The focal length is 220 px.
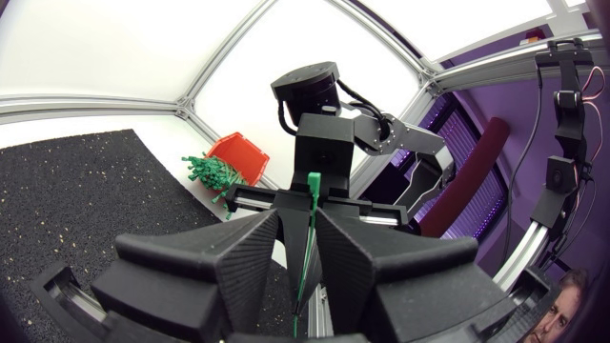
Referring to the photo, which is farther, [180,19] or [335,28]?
[335,28]

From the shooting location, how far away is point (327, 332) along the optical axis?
30.8cm

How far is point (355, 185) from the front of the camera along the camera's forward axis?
78.5cm

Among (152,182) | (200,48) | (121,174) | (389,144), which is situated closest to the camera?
(389,144)

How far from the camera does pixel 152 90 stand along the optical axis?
22.96 inches

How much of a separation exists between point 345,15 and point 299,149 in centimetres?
81.5

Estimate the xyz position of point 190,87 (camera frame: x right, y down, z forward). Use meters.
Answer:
(-0.427, -0.275, 0.770)

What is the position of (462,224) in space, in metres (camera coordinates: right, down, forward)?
(2.648, 1.100, 2.549)

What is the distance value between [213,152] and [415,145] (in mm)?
454

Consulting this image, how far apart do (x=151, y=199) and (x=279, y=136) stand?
0.550m

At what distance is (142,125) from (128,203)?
331 millimetres

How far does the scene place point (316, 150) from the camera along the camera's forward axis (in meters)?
0.158

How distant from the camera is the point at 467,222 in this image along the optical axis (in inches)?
100.03

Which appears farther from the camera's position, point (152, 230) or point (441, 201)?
point (441, 201)

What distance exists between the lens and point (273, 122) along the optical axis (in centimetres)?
81.2

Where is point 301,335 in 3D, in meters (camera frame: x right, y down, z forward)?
(0.011, 0.329, 0.292)

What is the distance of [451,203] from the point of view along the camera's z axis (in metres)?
1.904

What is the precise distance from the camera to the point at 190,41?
580 millimetres

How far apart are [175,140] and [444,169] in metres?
0.721

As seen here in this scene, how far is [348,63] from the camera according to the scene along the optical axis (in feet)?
2.490

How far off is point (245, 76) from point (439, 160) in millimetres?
717

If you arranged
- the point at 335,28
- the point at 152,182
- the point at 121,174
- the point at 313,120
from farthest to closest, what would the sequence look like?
the point at 335,28
the point at 152,182
the point at 121,174
the point at 313,120

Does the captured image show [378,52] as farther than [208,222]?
Yes
